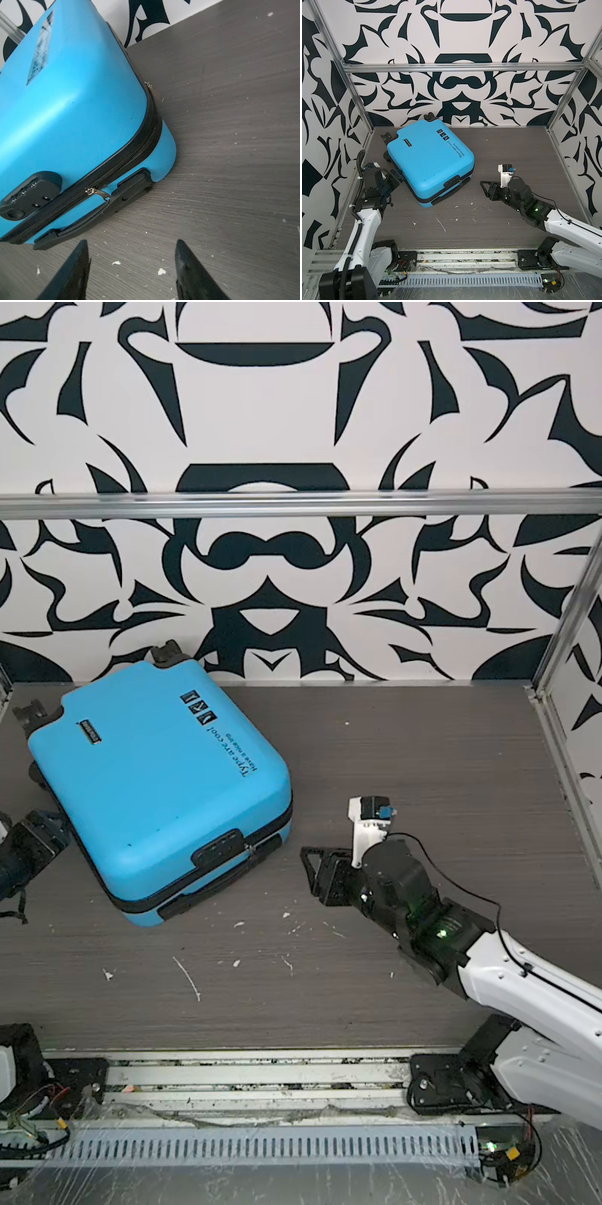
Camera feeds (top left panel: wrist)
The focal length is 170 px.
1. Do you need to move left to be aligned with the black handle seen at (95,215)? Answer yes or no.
yes
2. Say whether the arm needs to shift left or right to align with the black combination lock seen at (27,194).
left
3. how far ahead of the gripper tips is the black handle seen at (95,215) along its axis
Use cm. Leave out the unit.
10.9
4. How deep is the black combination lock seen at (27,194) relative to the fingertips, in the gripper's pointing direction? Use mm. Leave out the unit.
71
